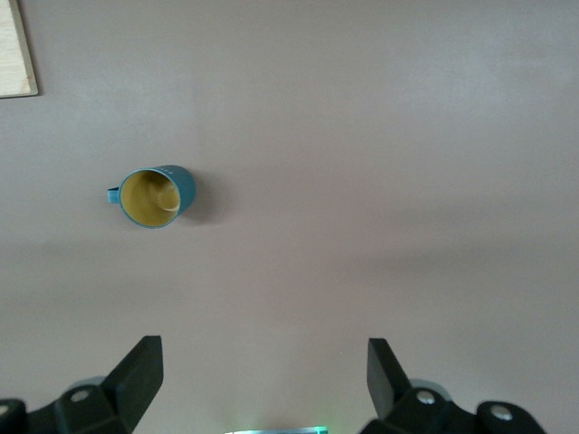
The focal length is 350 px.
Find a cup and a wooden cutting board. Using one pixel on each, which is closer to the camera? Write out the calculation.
Cup: pixel (154, 194), depth ≈ 55.5 cm
Wooden cutting board: pixel (16, 74), depth ≈ 50.4 cm
Depths: 50.4 < 55.5
Answer: wooden cutting board
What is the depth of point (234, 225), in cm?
57.4
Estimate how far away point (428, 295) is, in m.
0.610
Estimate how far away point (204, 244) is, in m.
0.580
